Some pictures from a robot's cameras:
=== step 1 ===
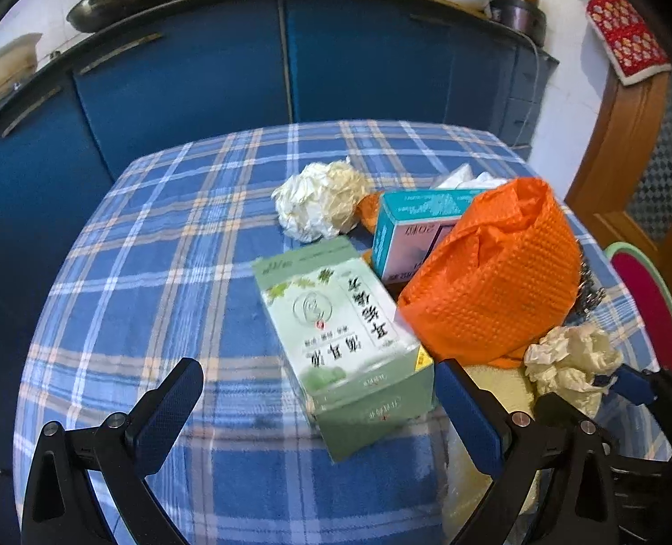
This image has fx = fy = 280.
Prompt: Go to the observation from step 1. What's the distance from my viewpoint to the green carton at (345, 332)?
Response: Approx. 117 millimetres

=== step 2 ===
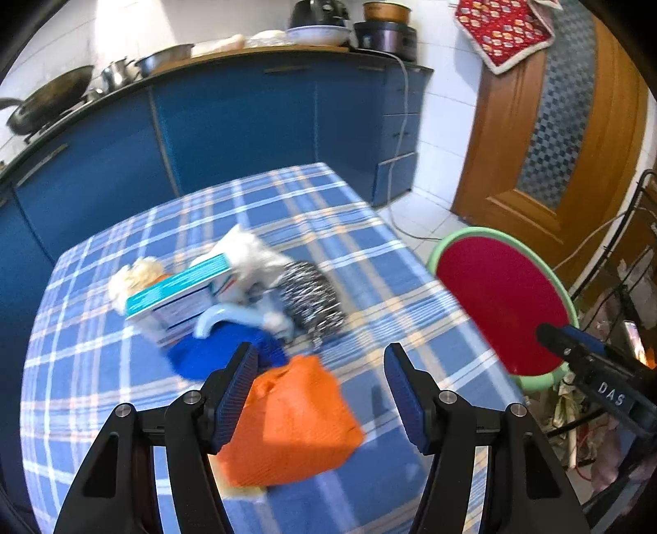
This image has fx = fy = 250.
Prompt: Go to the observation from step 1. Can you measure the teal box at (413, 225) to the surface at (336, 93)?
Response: Approx. 529 millimetres

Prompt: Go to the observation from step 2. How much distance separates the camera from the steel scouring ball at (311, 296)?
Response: Approx. 181 millimetres

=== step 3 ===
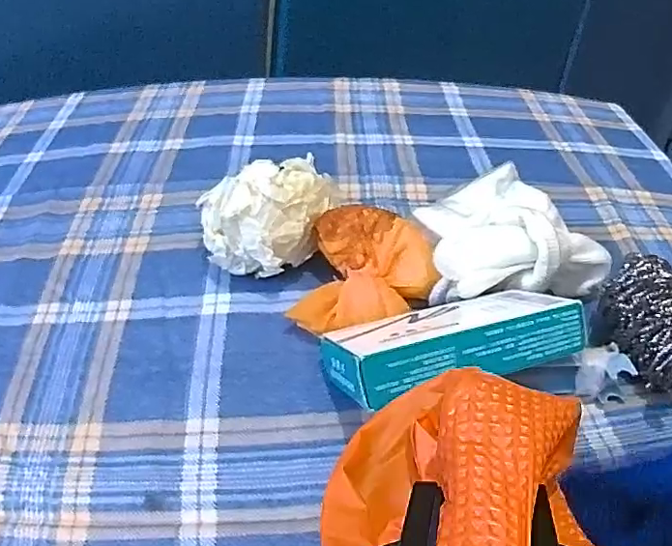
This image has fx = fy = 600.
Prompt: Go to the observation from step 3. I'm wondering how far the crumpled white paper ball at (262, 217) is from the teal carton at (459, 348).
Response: Approx. 103 millimetres

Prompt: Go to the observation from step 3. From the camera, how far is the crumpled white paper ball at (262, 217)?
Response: Approx. 249 millimetres

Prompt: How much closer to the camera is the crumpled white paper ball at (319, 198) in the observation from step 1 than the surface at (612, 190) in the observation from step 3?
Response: 200 millimetres

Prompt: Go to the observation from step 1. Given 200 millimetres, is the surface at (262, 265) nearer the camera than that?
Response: Yes

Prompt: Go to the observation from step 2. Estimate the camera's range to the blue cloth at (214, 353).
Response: Approx. 158 millimetres

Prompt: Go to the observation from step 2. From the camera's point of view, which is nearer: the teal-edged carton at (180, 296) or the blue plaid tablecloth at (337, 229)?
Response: The teal-edged carton

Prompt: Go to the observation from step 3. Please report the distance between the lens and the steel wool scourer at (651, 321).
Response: Approx. 214 millimetres

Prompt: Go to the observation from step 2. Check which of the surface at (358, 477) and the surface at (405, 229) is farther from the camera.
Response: The surface at (405, 229)

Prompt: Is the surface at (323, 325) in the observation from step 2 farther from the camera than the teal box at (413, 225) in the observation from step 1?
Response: Yes

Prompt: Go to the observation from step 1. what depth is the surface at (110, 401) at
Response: Approx. 110 millimetres

